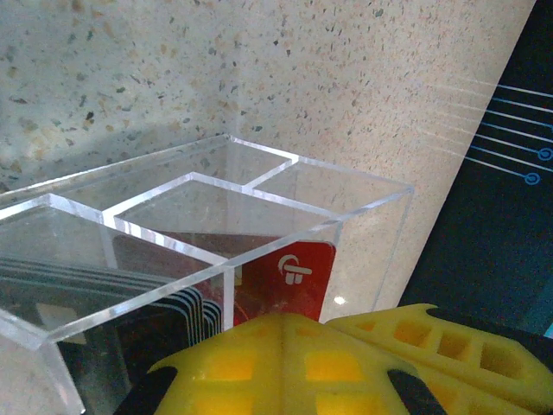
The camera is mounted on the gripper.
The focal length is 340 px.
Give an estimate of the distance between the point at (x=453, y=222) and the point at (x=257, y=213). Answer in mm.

560 mm

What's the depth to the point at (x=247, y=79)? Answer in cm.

12.0 cm

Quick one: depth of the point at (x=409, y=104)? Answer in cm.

24.8 cm

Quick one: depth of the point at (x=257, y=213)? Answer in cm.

8.9 cm

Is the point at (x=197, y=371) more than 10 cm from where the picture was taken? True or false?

false

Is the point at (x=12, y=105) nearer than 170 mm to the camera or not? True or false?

true

